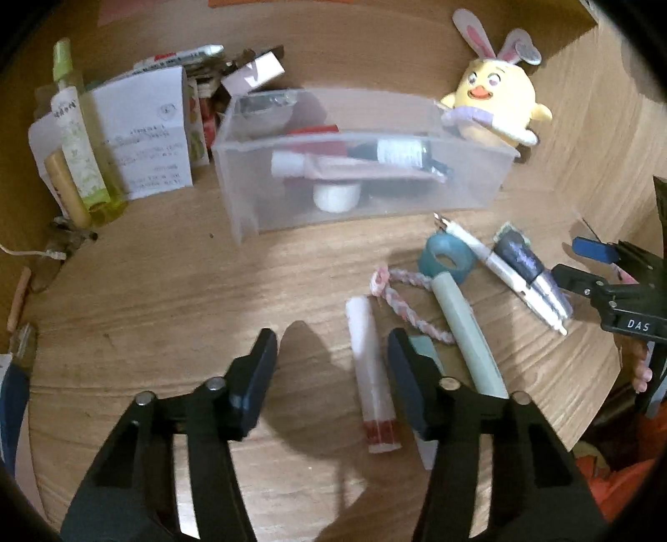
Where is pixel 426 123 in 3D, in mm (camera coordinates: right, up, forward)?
(129, 203, 296)

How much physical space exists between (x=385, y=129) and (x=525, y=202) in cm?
21.3

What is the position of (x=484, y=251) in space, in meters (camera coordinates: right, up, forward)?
(0.110, 0.014, 0.164)

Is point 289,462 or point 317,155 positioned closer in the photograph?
point 289,462

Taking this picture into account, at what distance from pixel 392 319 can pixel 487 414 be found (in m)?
0.09

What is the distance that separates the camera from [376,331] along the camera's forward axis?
13.2 cm

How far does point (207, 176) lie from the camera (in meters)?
0.25

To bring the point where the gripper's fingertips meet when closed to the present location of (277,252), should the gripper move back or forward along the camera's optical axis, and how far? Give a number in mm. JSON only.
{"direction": "forward", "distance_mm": 49}

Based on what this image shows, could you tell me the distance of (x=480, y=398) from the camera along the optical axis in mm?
67

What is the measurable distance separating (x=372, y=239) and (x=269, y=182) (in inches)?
3.45

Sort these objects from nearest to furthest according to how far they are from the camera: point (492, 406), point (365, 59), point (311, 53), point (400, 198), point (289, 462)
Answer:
point (492, 406)
point (289, 462)
point (400, 198)
point (311, 53)
point (365, 59)

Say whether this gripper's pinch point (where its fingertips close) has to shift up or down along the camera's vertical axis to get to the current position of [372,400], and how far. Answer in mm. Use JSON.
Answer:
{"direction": "down", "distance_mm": 26}

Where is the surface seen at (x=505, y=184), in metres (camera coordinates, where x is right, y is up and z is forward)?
(0.242, 0.121, 0.286)

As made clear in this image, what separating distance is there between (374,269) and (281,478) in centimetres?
14.0

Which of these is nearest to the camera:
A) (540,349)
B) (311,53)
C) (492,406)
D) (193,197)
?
(492,406)

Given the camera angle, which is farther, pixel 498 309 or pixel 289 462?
pixel 498 309

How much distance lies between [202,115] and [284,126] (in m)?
0.10

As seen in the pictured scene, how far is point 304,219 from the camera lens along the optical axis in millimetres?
191

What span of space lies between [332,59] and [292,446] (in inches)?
17.61

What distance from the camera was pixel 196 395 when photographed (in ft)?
0.21

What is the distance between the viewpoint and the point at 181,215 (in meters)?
0.20

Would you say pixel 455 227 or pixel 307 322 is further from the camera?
pixel 455 227

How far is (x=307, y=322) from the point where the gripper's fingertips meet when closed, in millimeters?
22

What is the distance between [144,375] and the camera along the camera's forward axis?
0.371 feet

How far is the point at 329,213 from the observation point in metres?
0.19

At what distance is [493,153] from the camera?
0.17 metres

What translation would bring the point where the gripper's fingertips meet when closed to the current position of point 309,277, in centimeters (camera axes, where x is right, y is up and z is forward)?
(-1.5, 3.0, 3.6)
